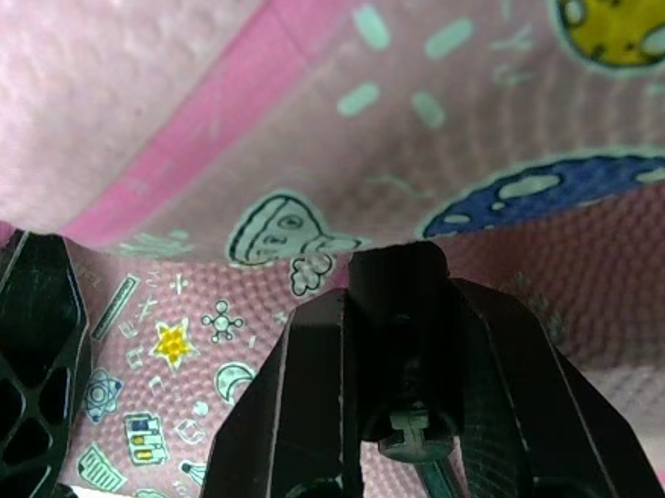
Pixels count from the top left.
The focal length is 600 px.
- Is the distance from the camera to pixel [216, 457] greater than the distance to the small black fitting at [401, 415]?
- no
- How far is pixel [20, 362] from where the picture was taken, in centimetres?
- 9.8 centimetres
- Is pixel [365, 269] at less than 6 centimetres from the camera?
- no
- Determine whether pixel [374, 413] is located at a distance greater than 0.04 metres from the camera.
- yes
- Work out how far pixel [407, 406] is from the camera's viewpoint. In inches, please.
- 3.3 inches
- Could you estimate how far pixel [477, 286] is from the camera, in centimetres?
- 9.0 centimetres
